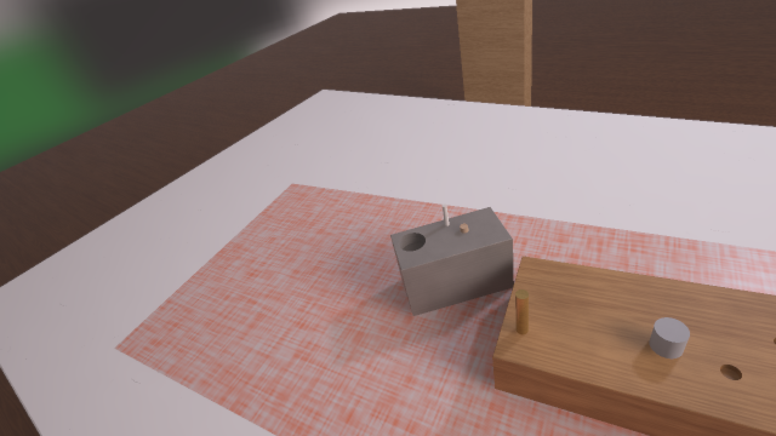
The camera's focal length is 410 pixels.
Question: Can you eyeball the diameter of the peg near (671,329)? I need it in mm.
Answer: Approx. 22 mm.

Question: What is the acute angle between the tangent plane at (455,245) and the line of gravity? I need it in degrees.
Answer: Approx. 90°.

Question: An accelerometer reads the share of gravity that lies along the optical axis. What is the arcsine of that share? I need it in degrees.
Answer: Approx. 37°.

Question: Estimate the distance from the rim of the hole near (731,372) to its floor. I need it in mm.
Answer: Approx. 5 mm.

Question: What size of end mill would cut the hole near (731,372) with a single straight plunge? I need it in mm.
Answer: Approx. 13 mm.

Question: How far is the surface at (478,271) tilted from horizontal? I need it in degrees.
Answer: Approx. 90°.

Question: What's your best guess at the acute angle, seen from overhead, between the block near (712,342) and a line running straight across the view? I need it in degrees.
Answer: Approx. 25°.

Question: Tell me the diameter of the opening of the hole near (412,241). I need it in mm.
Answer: Approx. 29 mm.

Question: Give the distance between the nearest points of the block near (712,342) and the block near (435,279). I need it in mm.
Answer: Approx. 9 mm.

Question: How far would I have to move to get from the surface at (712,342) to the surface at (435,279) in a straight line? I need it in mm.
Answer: Approx. 230 mm.

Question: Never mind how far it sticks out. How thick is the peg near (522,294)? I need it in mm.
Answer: Approx. 10 mm.

